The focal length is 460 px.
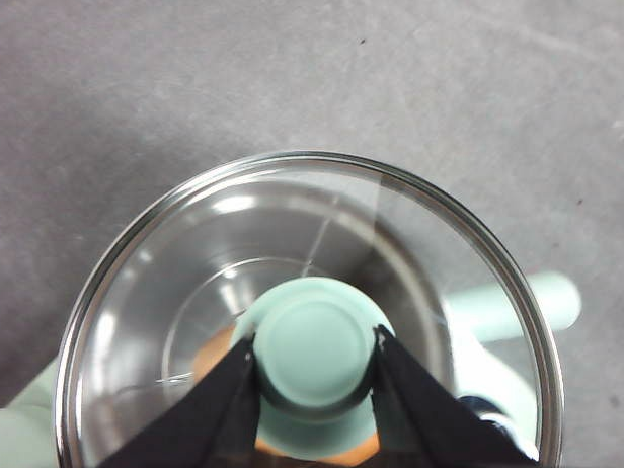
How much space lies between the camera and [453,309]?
0.241 metres

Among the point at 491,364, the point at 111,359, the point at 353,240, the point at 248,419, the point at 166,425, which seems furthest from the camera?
the point at 491,364

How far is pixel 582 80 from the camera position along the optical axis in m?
0.453

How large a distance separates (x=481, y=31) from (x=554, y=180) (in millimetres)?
169

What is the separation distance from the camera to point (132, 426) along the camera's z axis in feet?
0.541

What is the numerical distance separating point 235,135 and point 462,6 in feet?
0.904

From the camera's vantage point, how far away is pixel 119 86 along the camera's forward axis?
0.387 metres

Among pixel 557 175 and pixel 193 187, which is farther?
pixel 557 175

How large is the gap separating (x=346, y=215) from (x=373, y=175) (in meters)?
0.020

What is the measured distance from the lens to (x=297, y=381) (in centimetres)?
10.6

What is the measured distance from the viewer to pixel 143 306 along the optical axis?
0.177 meters

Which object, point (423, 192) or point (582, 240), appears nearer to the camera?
point (423, 192)

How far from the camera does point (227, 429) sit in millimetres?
90

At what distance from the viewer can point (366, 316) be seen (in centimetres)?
11.4

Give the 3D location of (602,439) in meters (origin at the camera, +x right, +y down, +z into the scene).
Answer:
(0.212, 0.150, 0.334)

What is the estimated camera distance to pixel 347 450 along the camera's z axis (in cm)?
11.9

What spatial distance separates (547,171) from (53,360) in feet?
1.374

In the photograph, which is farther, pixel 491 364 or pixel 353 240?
pixel 491 364

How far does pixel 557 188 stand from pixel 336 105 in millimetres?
208

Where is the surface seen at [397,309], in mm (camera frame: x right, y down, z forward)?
(36, 32, 193)

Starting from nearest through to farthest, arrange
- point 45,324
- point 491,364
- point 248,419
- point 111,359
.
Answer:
1. point 248,419
2. point 111,359
3. point 491,364
4. point 45,324

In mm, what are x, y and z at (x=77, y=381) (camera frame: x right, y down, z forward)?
(-80, 50, 158)

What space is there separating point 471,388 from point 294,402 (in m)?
0.187
